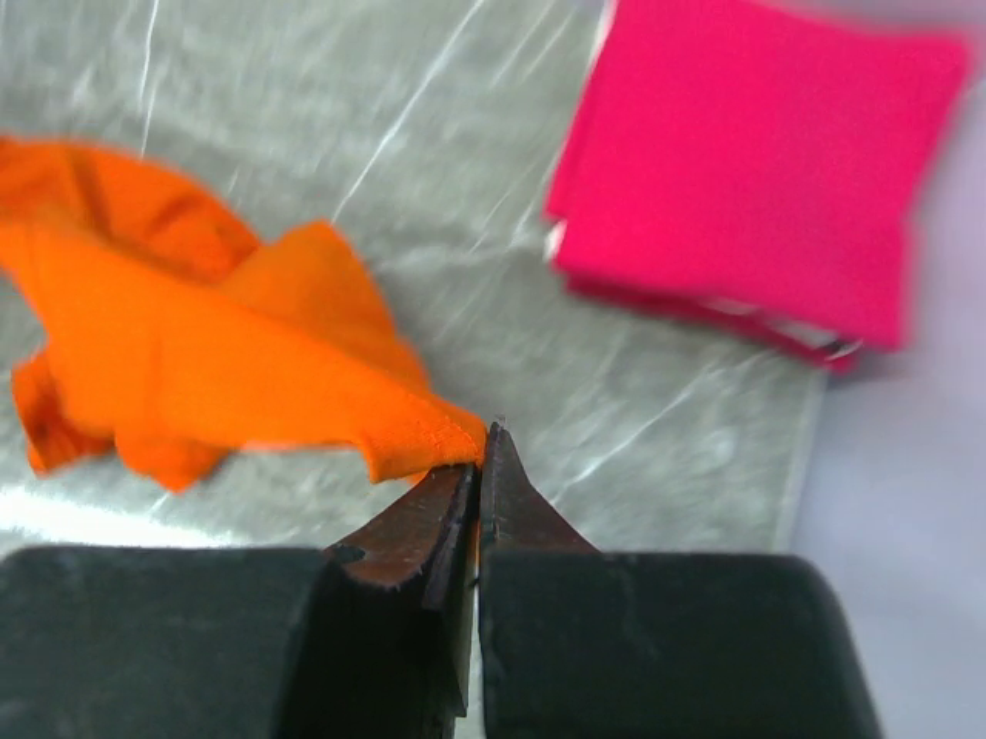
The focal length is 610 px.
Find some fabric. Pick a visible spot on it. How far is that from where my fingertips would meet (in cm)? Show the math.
Where the fingertips would meet: pixel (483, 441), depth ≈ 14.9 cm
Fabric: pixel (751, 145), depth ≈ 39.4 cm
Forward = object depth − fingertip depth = 39.4 − 14.9 = 24.5 cm
Right of the fingertips ≈ 16.6 cm
Down from the fingertips ≈ -16.3 cm
Straight-line distance = √(forward² + right² + down²) = √(24.5² + 16.6² + (-16.3)²) = 33.8 cm
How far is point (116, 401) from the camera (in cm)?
34.8
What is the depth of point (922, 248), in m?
0.44
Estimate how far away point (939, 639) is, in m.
0.34
